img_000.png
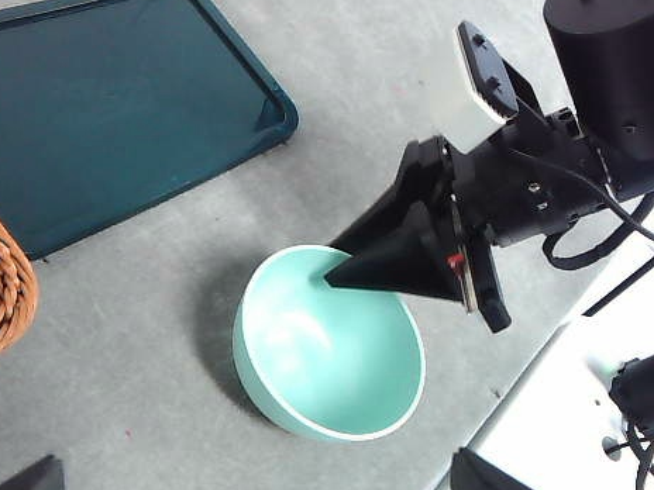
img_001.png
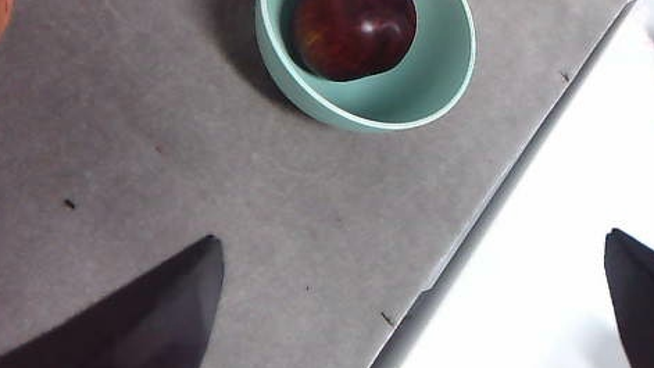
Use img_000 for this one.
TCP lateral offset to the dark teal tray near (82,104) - left by 11.7 centimetres
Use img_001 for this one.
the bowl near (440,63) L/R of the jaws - right
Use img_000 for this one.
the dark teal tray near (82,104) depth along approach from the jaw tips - 33.5 centimetres
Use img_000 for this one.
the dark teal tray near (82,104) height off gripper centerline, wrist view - up by 5.4 centimetres
